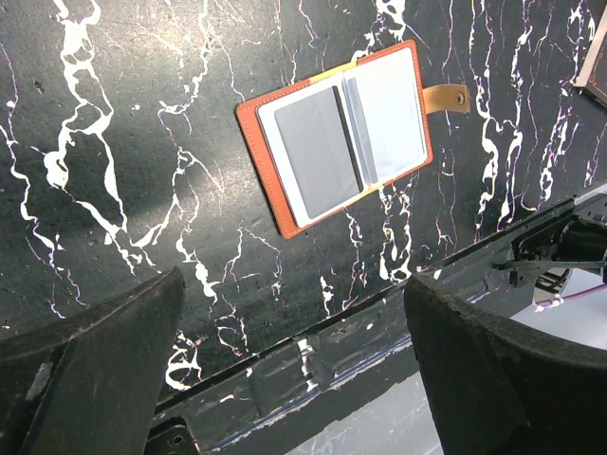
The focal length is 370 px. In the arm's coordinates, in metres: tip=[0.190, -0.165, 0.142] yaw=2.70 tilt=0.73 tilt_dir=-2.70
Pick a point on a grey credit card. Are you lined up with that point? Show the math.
Grey credit card: at (310, 123)
Where the gripper would land if lowered straight down: (203, 206)
Error right in the image ≈ 0.077 m
Error up in the image ≈ 0.052 m
Image right, in the arm's axes = (cos(yaw), sin(yaw)) = (cos(2.70), sin(2.70)) = (-0.904, 0.427)
Image up, in the arm's axes = (-sin(yaw), cos(yaw)) = (-0.427, -0.904)
Move = error right × image right + error up × image up = 0.077 × (-0.904, 0.427) + 0.052 × (-0.427, -0.904) = (-0.092, -0.014) m
New position = tip + move = (0.190, -0.165) + (-0.092, -0.014) = (0.098, -0.179) m
Distance to move = √((-0.092)² + (-0.014)²) = 0.093 m
Lined up (within 0.02 m)? 0.093 ≥ 0.02, so no
